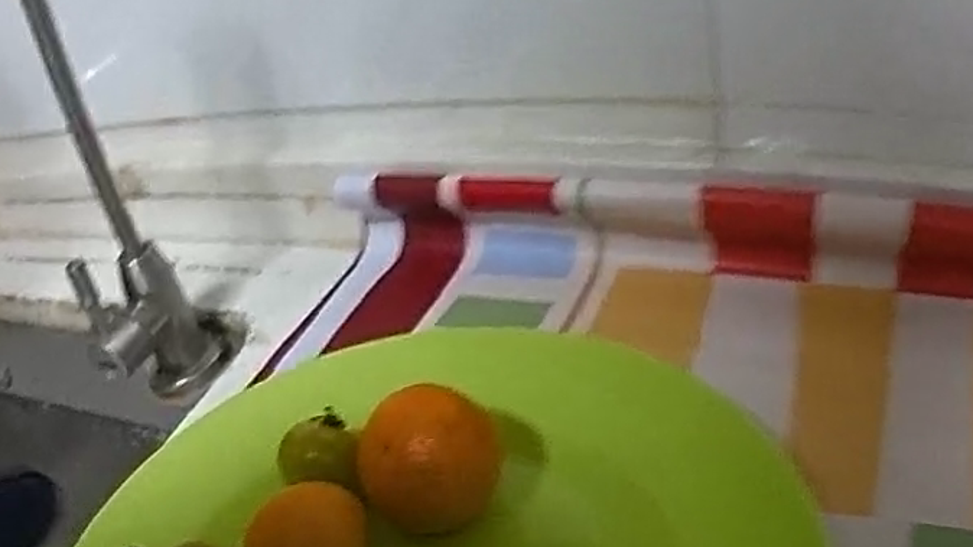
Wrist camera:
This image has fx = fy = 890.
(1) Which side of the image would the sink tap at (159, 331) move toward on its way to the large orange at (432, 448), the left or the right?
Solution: right
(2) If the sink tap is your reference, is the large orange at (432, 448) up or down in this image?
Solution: down
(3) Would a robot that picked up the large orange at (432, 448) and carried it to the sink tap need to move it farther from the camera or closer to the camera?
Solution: farther
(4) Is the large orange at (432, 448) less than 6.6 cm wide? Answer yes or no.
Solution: Yes
